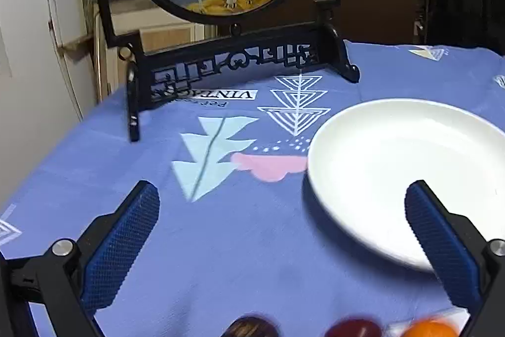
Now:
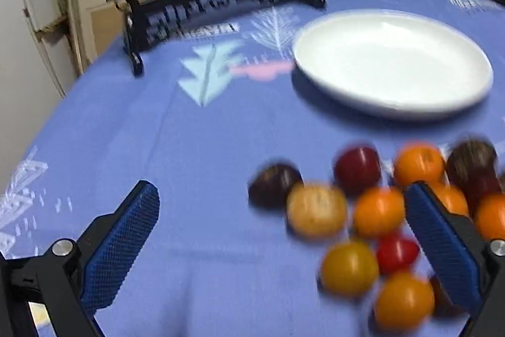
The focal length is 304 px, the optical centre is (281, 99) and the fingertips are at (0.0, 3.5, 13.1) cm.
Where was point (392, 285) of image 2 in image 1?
out of view
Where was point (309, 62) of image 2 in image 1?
[323, 171]
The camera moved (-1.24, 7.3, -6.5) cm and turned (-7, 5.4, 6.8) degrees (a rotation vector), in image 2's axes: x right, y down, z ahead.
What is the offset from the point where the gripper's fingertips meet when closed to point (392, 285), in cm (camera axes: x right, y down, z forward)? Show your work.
Same point in image 1: out of view, so can't triangulate
Estimated depth: about 13.8 cm
Right of the camera: about 6.2 cm
Down from the camera: about 10.3 cm
Offset = (right, down, depth) - fingertips = (6.2, 10.3, 13.8) - (0.0, 3.5, 13.1) = (6.2, 6.8, 0.7) cm
Between the fingers? no
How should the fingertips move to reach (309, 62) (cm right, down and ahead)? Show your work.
Same point in image 1: (323, 171)
Lens distortion: small
With the camera's turn undone = (323, 171) rotated by (7, -5.4, -6.8) degrees = (299, 129)
Parallax in y = 129 - 62 = 67 px
Pixels from centre = 129 - 99 = 30 px
Depth = (focal length * move down - pixels from centre * move ahead) / parallax = (304 * 7.3 - 30 * (-6.5)) / 67 = (2219.2 - (-195)) / 67 = 2414.2 / 67 = 36.0 cm
Right of the camera = (x - centre x) * depth / focal length = (309 - 281) * 36.0 / 304 = 3.3 cm
Down from the camera = (y - centre y) * depth / focal length = (62 - 99) * 36.0 / 304 = -4.4 cm
Offset = (right, down, depth) - fingertips = (3.3, -4.4, 36.0) - (0.0, 3.5, 13.1) = (3.3, -7.9, 22.9) cm
Between the fingers? no
